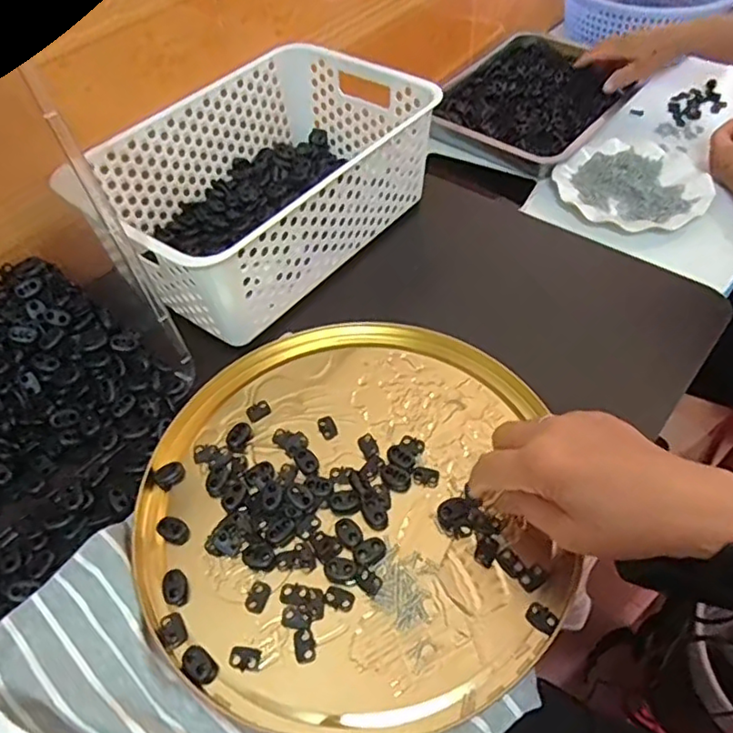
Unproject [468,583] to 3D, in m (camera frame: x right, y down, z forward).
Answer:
(0.064, 0.136, 0.383)

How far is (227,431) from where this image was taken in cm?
46.3

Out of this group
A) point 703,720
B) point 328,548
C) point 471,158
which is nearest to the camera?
point 328,548

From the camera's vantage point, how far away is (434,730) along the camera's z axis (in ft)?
1.104

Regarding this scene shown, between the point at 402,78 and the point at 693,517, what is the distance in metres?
0.468

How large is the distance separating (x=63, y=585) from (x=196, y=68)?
1.544 ft

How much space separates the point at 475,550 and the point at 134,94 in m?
0.492

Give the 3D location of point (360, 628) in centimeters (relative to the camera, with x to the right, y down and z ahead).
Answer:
(-0.4, 16.0, 37.1)

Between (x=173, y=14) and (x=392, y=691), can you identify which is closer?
(x=392, y=691)

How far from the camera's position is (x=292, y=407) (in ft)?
1.555

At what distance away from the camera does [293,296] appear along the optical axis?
0.533 m

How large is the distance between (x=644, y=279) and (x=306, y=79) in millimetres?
406

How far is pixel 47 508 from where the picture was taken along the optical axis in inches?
16.92

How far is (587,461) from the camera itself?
1.060 feet

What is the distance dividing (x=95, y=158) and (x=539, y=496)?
0.469 meters

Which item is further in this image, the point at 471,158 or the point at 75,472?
the point at 471,158

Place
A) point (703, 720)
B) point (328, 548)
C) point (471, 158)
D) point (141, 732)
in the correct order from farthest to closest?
point (471, 158) → point (703, 720) → point (328, 548) → point (141, 732)

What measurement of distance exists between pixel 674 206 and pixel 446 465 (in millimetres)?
516

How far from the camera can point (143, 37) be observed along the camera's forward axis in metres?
0.545

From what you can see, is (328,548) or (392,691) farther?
(328,548)

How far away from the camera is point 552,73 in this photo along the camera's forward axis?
0.965m

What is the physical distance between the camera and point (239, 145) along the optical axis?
65.1 centimetres

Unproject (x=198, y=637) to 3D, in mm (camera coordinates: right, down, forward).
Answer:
(-103, 167, 374)
